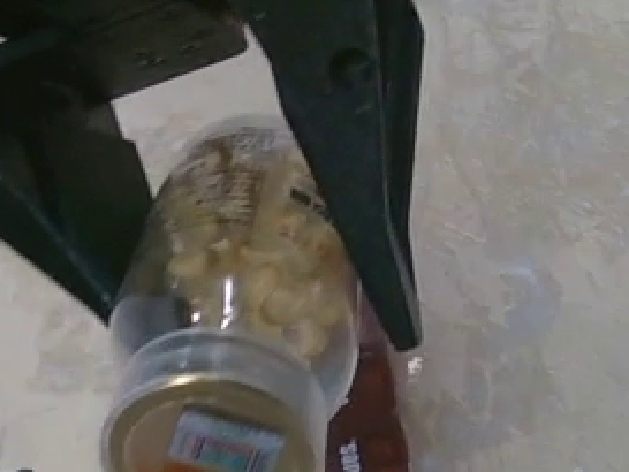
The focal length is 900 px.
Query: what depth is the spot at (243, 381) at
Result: 146 millimeters
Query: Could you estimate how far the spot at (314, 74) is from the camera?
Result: 161 millimeters
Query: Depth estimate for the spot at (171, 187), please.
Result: 204 millimeters
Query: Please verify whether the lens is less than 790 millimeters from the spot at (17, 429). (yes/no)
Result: yes
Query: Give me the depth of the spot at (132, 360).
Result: 158 millimeters
